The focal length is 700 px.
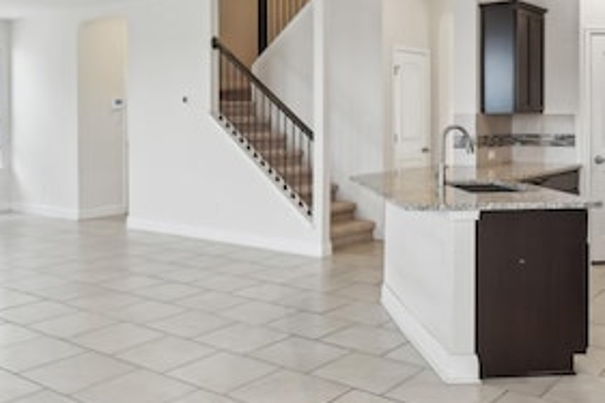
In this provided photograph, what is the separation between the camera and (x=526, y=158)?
6540mm

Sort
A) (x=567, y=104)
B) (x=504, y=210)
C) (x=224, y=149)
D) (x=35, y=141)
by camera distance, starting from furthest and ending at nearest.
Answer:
(x=35, y=141) > (x=224, y=149) > (x=567, y=104) > (x=504, y=210)

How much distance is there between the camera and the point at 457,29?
20.0ft

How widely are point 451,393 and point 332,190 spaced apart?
185 inches

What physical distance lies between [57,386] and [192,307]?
1482mm

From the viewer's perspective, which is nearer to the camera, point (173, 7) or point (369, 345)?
point (369, 345)

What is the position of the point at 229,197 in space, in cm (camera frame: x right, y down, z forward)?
(-77, -7, 752)

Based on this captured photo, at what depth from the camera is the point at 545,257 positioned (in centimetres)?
360

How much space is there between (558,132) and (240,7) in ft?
15.3

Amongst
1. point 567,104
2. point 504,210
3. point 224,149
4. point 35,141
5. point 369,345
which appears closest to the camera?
point 504,210

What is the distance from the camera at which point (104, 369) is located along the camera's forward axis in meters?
3.87

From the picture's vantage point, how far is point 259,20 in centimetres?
936

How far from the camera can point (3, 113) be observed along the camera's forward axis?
10106 mm

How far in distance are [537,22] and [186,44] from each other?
3.80m

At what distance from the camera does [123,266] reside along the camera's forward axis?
6.44 meters

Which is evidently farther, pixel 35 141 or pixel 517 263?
pixel 35 141

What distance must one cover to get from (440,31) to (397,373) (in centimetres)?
549

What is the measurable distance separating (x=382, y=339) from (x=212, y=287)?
178 cm

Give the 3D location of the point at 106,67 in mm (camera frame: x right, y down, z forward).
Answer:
(-2698, -1860, 9560)

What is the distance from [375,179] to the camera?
4.53 m

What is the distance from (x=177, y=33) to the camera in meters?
7.83

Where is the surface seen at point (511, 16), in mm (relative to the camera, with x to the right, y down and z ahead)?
(1775, -1578, 5760)

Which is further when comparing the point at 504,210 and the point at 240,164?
the point at 240,164
